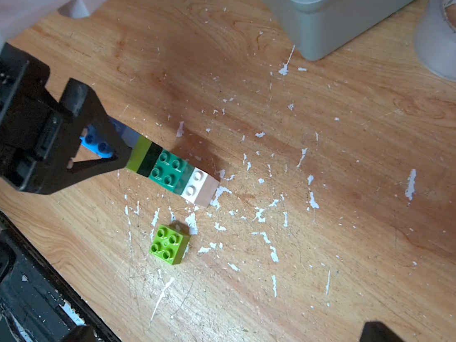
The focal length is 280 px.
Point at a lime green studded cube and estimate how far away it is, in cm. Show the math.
Position in the image: (168, 246)
Edge pixels: (162, 260), (175, 231)
Apparent size = √((175 − 162)² + (260 − 231)²) = 32 px
Real size ≈ 3.3 cm
Distance from the camera = focal length × real size / apparent size = 280 × 3.3 / 32 = 28.9 cm
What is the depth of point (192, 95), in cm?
35.5
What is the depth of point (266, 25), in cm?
34.4
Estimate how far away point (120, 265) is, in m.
0.337
